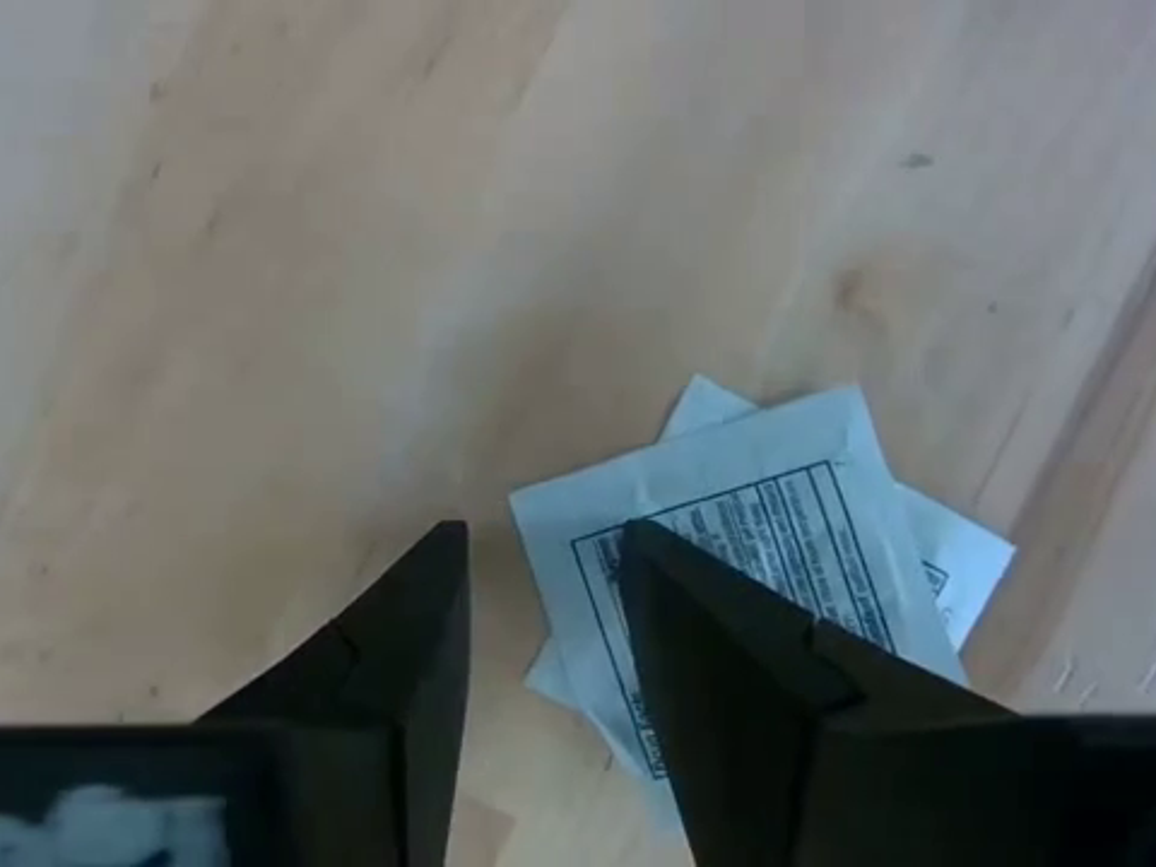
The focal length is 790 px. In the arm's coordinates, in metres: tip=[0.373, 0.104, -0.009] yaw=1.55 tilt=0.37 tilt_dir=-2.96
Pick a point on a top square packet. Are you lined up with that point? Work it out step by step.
Top square packet: at (574, 600)
Where the gripper would land: (569, 567)
Gap right in the picture ≈ 0.000 m
Gap up in the picture ≈ -0.004 m
Picture right, in the arm's axes = (cos(yaw), sin(yaw)) = (cos(1.55), sin(1.55)) = (0.021, 1.000)
Picture up, in the arm's axes = (-sin(yaw), cos(yaw)) = (-1.000, 0.021)
Move = gap right * picture right + gap up * picture up = 0.000 * (0.021, 1.000) + (-0.004) * (-1.000, 0.021) = (0.004, 0.000) m
New position = tip + move = (0.373, 0.104) + (0.004, 0.000) = (0.377, 0.104) m
Length of the move = sqrt(0.004^2 + 0.000^2) = 0.004 m
Lined up (within 0.02 m)? 0.004 < 0.02, so yes
